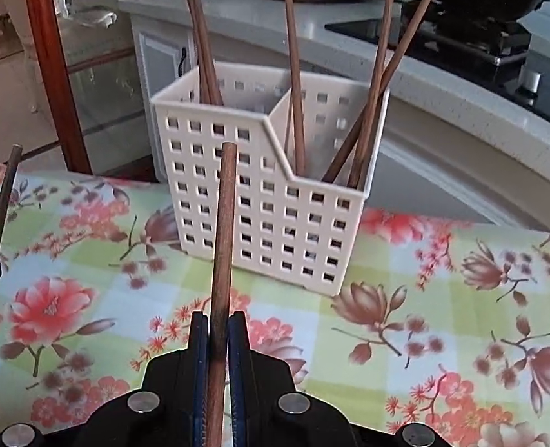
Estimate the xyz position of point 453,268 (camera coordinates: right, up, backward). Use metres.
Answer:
(0.166, -0.040, -0.339)

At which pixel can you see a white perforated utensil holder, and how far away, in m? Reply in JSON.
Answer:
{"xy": [265, 183], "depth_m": 0.262}

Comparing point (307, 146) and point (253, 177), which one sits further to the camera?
point (307, 146)

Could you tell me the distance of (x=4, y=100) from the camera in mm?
2528

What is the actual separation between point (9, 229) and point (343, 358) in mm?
352

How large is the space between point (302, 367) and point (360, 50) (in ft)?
1.48

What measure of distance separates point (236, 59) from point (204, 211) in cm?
55.9

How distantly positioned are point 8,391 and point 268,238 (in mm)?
228

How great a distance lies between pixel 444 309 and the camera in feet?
1.00

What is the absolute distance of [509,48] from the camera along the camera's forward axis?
0.55 meters

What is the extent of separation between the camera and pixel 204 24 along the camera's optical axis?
0.28m

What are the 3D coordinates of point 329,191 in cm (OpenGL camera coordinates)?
(3.4, 2.0, -24.5)

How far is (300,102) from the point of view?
28.2cm

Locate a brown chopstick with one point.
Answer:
(224, 228)

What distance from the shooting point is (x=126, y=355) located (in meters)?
0.26

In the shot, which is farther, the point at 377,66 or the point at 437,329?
the point at 437,329

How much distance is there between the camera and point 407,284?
32.4cm

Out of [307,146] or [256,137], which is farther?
[307,146]

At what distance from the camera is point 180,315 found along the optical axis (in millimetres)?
291
